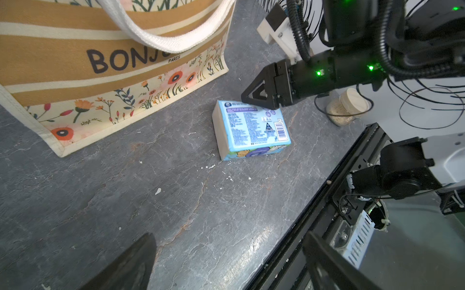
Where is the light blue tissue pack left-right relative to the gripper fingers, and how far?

From here, 1.5 in to the right.

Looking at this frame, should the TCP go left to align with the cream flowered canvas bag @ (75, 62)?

Yes.

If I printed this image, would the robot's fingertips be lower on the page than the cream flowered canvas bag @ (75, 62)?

Yes.

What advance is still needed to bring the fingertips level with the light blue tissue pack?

Still 8.6 in.

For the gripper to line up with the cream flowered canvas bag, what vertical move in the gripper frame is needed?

Shift 3.4 in up to line up.

